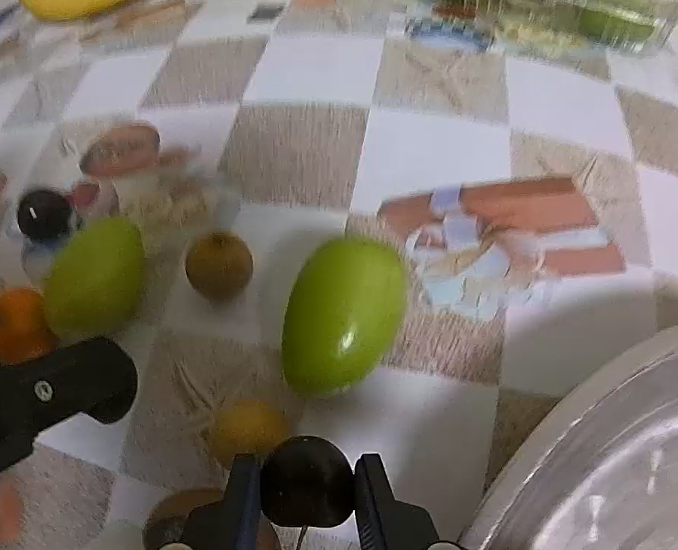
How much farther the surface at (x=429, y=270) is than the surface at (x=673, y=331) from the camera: 2 inches.
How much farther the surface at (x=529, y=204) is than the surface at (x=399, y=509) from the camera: 4 inches.
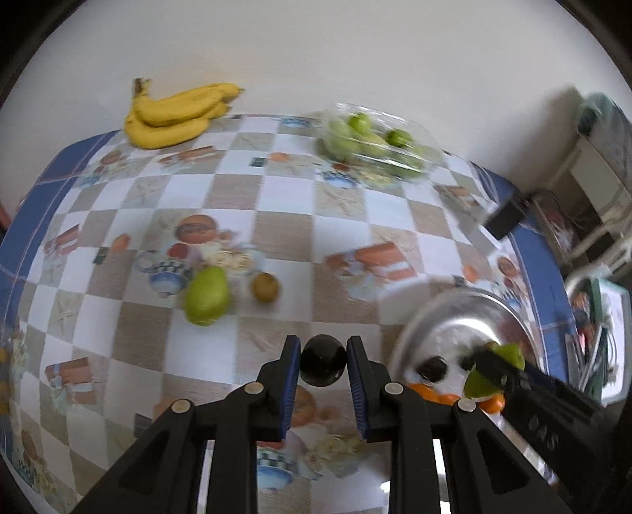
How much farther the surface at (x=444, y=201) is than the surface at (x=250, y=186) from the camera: 2 inches.
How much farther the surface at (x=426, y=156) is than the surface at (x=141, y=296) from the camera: 4 inches.
